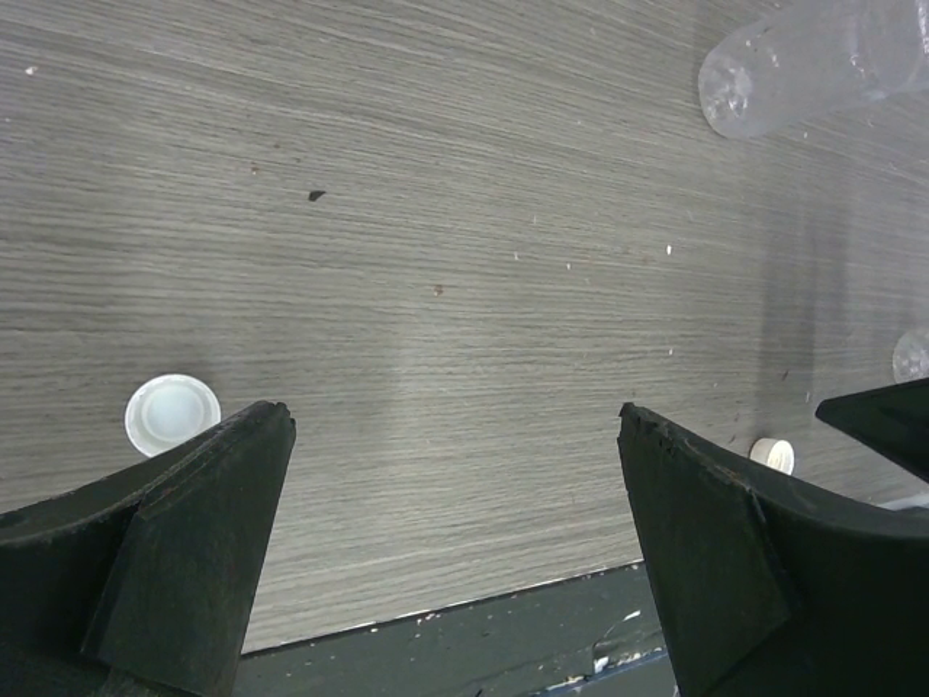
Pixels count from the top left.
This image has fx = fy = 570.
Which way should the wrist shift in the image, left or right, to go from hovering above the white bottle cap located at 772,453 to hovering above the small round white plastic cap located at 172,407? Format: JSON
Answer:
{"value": "left"}
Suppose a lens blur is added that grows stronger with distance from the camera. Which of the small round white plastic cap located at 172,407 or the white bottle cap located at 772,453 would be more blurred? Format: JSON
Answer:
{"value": "the white bottle cap"}
